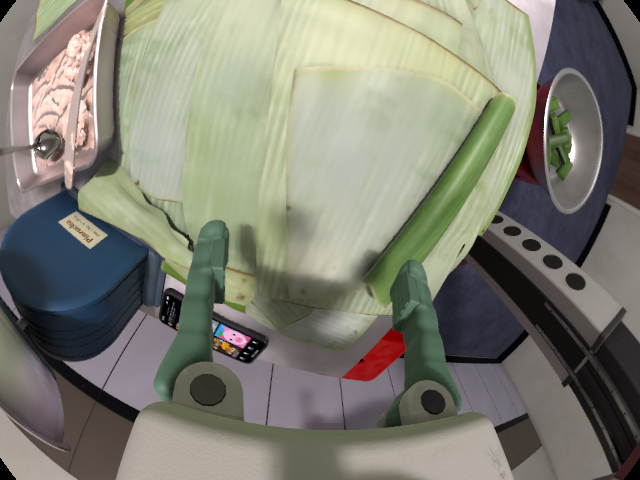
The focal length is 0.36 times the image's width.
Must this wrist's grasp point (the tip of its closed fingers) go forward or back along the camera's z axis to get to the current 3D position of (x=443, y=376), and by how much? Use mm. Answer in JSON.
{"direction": "back", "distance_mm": 70}

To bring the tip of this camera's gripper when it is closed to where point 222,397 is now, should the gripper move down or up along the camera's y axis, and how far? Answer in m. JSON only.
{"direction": "down", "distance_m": 0.025}

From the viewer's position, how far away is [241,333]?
0.260m

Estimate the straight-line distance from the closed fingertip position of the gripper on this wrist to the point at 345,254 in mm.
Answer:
89

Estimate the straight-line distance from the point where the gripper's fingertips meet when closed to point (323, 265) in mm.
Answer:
92

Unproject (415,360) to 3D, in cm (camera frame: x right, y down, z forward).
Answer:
(3.8, 4.8, 7.9)

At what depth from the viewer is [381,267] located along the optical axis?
0.206 m

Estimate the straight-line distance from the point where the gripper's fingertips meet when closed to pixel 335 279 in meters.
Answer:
0.104

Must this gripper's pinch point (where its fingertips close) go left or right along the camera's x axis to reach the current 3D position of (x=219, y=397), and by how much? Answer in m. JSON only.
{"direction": "left", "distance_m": 0.022}

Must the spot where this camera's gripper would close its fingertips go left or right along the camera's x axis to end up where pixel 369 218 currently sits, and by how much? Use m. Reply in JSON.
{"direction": "right", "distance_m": 0.047}

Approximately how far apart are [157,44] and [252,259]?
0.768 ft

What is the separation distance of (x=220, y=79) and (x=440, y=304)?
147.0 centimetres

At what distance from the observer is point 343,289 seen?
0.788ft

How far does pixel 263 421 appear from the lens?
2.377 feet

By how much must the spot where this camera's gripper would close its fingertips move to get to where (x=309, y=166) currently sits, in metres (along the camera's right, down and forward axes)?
(-0.006, -0.072, 0.046)

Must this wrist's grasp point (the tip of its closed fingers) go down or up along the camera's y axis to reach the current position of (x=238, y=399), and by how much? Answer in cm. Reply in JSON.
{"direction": "down", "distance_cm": 2.6}

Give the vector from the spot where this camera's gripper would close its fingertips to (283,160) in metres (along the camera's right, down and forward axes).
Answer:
(-0.027, -0.077, 0.044)

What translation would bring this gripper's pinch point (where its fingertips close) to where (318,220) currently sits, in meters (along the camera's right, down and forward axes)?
(0.001, -0.030, 0.070)

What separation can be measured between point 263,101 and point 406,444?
0.205 meters

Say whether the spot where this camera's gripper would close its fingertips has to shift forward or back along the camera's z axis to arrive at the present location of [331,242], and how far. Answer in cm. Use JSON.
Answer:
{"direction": "forward", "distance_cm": 7.9}
